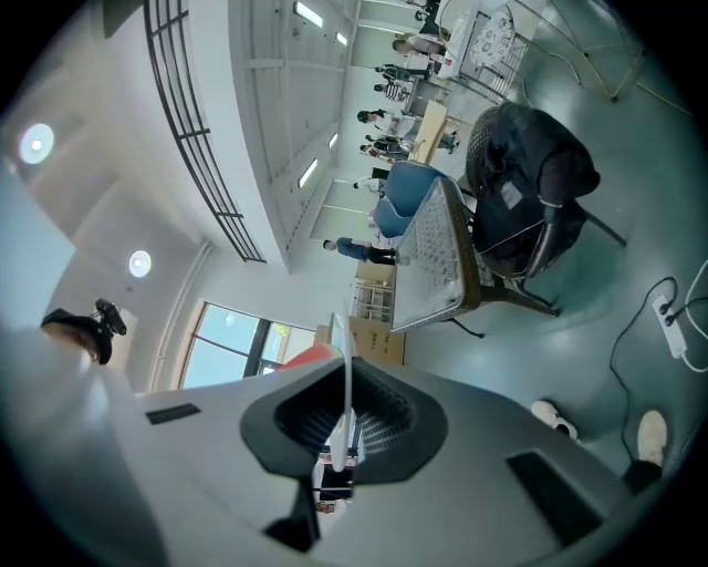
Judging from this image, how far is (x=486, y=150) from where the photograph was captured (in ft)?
1.324

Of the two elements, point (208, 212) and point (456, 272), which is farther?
point (208, 212)

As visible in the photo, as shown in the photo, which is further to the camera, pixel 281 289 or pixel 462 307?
pixel 281 289

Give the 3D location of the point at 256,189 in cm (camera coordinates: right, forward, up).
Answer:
(-135.2, 193.9, 126.3)

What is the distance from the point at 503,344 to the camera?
75.1 centimetres

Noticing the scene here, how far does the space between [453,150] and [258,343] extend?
17.778ft

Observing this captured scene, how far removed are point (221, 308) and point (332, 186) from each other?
5.492 meters

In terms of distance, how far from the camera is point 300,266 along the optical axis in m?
4.255

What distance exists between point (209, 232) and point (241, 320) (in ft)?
7.836

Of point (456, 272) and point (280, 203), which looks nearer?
point (456, 272)

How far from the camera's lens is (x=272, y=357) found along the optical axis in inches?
136.92

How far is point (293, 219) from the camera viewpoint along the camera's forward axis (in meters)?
4.131

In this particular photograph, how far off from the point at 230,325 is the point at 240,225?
2427 millimetres

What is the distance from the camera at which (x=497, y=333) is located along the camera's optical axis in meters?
0.830

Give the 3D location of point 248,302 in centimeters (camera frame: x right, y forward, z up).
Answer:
(-259.2, 367.7, -52.1)

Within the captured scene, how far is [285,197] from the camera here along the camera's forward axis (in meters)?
3.365

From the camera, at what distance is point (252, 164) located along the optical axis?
1.642m
